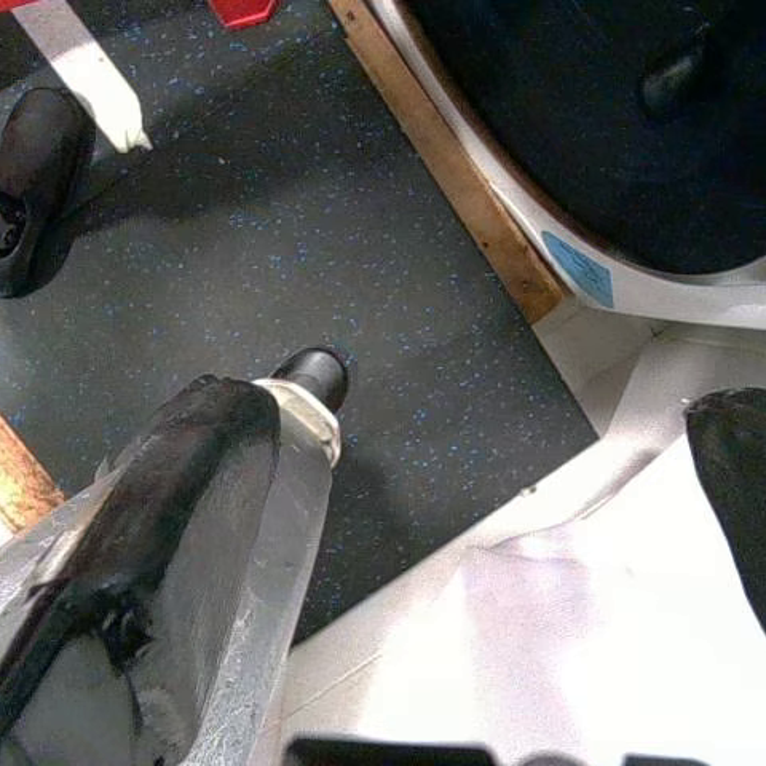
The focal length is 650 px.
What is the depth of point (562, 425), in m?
0.663
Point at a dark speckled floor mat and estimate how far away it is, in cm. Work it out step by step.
Location: (256, 240)
Opposite edges: (19, 435), (422, 163)
Span in pixels = √((422 − 19)² + (435 − 163)²) = 486 px
True span ≈ 47.7 cm
Distance from the camera = focal length × true span ÷ span in pixels = 650 × 47.7 ÷ 486 = 63.8 cm
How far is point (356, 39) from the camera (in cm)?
63.4
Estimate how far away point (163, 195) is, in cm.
60.8
